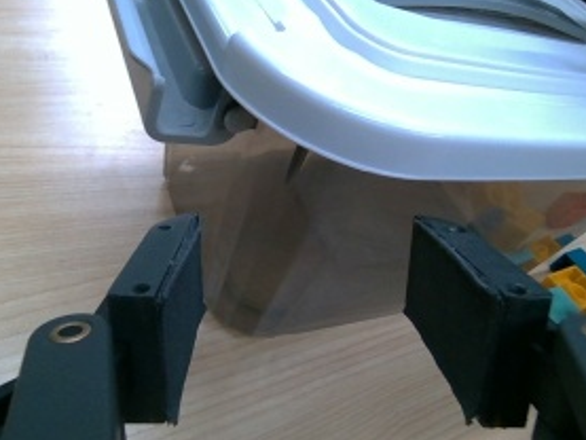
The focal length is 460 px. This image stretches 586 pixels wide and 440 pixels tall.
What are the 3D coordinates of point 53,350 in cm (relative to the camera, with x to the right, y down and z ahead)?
(-3.3, 1.8, 6.1)

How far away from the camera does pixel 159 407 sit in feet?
0.238

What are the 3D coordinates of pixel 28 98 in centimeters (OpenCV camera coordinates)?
(-15.3, -7.0, 25.7)

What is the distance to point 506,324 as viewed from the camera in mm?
75

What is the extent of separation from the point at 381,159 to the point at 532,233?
15.3cm

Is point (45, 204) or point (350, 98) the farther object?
point (45, 204)

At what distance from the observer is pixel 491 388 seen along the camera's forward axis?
78 mm

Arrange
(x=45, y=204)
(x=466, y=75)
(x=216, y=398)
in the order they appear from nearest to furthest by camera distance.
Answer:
(x=466, y=75) < (x=216, y=398) < (x=45, y=204)

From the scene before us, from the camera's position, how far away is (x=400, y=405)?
20.7 cm

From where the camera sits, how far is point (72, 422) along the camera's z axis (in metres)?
0.049

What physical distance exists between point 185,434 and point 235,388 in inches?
1.08

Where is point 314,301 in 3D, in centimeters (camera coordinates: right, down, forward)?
(0.8, 3.4, 19.2)

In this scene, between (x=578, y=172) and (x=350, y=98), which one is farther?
(x=578, y=172)

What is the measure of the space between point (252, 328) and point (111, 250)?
0.247 feet

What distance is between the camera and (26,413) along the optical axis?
5.0 centimetres

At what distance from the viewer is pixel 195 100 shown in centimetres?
12.5

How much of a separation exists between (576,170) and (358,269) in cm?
8.1

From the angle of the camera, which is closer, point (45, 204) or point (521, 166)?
point (521, 166)

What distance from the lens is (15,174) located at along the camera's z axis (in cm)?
21.9

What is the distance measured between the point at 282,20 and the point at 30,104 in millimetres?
202

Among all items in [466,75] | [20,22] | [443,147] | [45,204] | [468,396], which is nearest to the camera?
[468,396]

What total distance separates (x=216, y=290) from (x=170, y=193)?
7.1cm

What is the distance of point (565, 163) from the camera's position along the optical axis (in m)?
0.127
